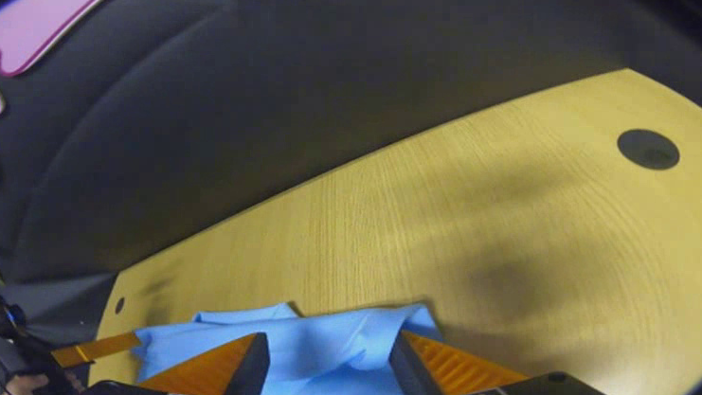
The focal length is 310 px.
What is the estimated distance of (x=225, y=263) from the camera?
402 mm

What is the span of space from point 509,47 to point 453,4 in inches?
3.14

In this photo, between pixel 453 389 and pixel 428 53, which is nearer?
pixel 453 389

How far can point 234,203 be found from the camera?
1.188ft

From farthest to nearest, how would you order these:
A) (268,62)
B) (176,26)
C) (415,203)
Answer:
(415,203) > (268,62) > (176,26)

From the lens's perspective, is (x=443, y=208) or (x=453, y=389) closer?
(x=453, y=389)

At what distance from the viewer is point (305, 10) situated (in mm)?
185

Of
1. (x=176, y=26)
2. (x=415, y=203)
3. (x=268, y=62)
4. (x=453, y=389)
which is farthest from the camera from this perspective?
(x=415, y=203)

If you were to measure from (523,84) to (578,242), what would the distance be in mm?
212

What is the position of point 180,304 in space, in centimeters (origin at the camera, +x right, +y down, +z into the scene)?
(-26.5, 18.8, 39.1)

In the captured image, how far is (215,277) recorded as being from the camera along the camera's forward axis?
393mm

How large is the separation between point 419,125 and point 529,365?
10.72 inches

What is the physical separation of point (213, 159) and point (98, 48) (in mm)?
179

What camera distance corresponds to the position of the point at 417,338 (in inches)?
4.97

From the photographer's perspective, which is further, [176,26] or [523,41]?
[523,41]

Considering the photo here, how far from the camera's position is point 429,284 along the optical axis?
218 millimetres

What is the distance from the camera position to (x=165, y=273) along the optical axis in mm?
484

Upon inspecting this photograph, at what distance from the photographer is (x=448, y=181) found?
0.285 metres

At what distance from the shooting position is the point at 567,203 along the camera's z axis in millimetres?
194

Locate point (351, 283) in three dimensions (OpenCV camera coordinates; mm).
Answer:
(1, 88, 261)

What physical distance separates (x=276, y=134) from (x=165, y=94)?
0.380ft

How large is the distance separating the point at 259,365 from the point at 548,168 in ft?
0.886

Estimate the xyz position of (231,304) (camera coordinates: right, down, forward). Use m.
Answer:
(-0.145, 0.148, 0.328)
